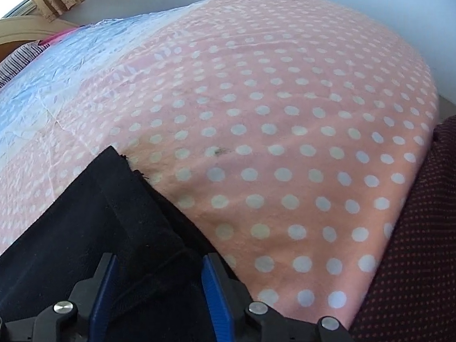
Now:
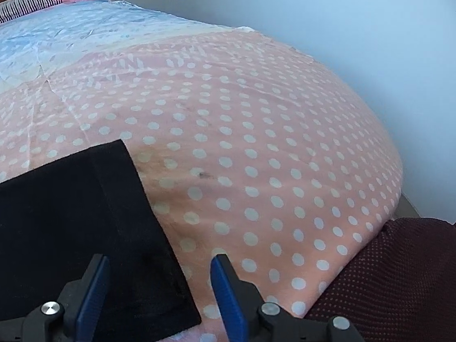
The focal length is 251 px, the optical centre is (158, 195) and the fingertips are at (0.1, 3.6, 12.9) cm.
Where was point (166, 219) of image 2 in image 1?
[194, 212]
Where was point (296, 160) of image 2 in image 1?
[314, 98]
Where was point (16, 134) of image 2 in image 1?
[40, 181]
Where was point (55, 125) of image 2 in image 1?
[69, 160]
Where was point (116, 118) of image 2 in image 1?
[120, 131]
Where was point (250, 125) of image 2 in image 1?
[252, 82]
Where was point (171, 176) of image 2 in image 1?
[186, 166]
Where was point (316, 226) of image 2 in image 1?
[360, 161]
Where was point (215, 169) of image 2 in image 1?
[230, 142]
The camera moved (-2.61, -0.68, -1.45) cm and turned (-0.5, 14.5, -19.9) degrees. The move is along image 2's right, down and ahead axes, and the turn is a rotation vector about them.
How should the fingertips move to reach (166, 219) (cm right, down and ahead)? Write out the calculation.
Match in image 1: (194, 212)
Lens distortion: small
With the camera's turn undone = (194, 212) rotated by (0.5, -14.5, 19.9) degrees = (124, 210)
Parallax in x = 124 - 166 = -42 px
Pixels from centre = 124 - 158 = -34 px
Depth = (focal length * move right - pixels from centre * move ahead) / parallax = (251 * (-2.61) - (-34) * (-1.45)) / (-42) = (-655.11 - 49.3) / (-42) = -704.41 / (-42) = 16.8 cm
Right of the camera = (x - centre x) * depth / focal length = (166 - 158) * 16.8 / 251 = 0.5 cm
Down from the camera = (y - centre y) * depth / focal length = (219 - 195) * 16.8 / 251 = 1.6 cm
From the fingertips = (right, down, depth) - fingertips = (0.5, 1.6, 16.8) - (0.1, 3.6, 12.9) = (0.4, -2.0, 3.9) cm
Would the fingertips close on that exact spot? no
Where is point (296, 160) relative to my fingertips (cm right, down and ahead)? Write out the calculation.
Match in image 1: (314, 98)
Lens distortion: too large to triangulate
Estimated depth ≈ 19.4 cm
Right of the camera ≈ 12.1 cm
Down from the camera ≈ -3.1 cm
From the fingertips = (right, down, depth) - fingertips = (12.1, -3.1, 19.4) - (0.1, 3.6, 12.9) = (12.0, -6.7, 6.5) cm
Would the fingertips close on that exact spot? no
